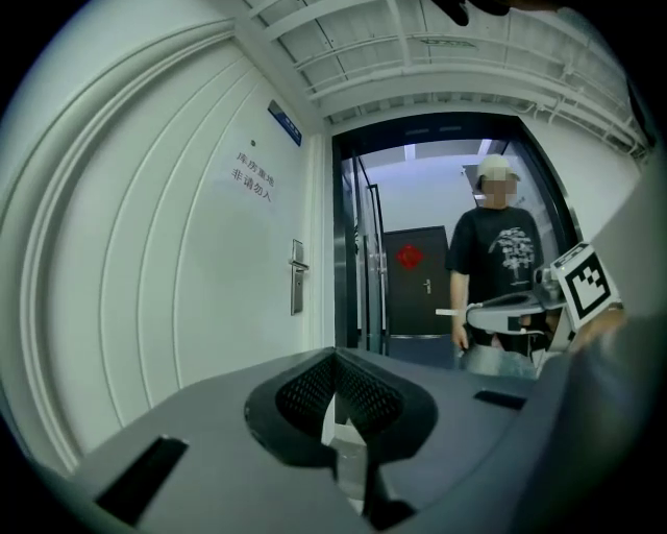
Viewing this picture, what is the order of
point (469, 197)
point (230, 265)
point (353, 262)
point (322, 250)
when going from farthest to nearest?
point (469, 197) > point (353, 262) > point (322, 250) > point (230, 265)

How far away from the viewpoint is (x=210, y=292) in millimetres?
350

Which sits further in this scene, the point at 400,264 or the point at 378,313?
the point at 400,264

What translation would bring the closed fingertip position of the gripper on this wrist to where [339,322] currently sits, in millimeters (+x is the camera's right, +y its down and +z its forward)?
(36, 292, 846)

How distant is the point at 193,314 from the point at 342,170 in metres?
1.35

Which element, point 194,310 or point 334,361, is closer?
point 334,361

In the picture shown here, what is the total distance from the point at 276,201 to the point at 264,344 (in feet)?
1.85

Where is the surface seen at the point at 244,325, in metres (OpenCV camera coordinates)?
(-0.272, 0.180, 0.435)

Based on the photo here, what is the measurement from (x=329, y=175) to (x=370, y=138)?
676mm

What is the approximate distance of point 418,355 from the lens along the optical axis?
222.5 cm

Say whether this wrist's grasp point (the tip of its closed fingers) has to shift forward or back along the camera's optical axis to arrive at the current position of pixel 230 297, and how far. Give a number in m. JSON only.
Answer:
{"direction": "forward", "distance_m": 0.297}

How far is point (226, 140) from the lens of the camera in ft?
1.26

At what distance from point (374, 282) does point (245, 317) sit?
1.10 m

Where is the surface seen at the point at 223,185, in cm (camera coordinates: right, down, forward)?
(-33.5, -25.5, 39.6)

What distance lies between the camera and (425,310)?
115.74 inches

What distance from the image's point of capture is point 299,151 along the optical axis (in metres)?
0.81

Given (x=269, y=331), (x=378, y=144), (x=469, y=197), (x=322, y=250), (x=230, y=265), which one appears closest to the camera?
(x=230, y=265)

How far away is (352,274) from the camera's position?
1038mm

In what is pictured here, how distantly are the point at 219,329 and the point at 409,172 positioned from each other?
474.7cm

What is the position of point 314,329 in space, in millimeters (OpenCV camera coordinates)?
(-86, 293, 722)

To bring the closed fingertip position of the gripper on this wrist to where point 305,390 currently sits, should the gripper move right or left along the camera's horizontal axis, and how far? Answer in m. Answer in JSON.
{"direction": "left", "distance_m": 0.023}

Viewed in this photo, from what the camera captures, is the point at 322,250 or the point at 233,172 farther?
the point at 322,250

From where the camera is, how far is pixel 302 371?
0.245 feet

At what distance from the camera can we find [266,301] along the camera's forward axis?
20.88 inches

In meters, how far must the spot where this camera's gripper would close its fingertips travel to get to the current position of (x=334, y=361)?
0.02

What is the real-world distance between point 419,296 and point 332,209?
2838 millimetres

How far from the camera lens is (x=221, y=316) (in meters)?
0.37
